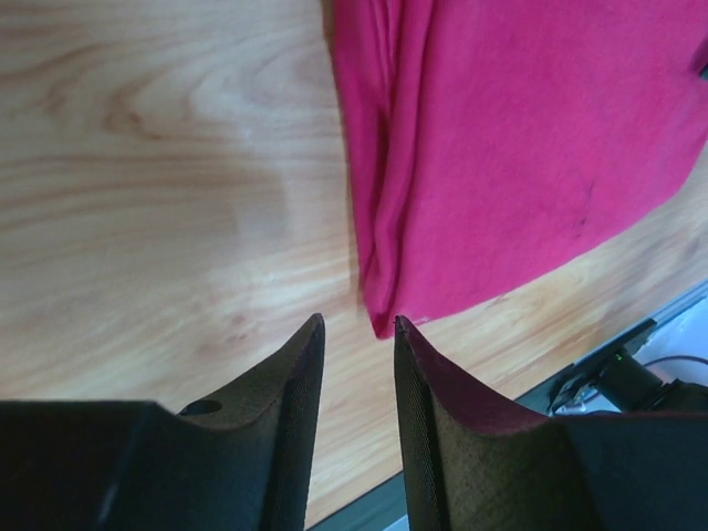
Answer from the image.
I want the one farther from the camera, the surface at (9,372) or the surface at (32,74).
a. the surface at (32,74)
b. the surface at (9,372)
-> b
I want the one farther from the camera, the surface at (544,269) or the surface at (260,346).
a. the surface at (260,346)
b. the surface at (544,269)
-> b
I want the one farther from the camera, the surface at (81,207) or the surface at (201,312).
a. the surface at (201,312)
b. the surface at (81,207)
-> a
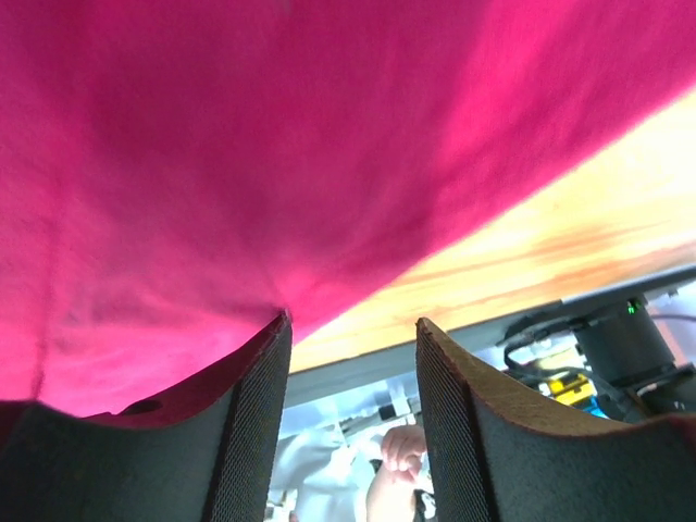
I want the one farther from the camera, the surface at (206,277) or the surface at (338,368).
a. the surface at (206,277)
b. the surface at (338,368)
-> b
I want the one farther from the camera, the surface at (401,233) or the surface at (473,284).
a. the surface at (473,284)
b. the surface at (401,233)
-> a
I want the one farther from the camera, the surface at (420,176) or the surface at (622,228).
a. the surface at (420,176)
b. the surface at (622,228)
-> b
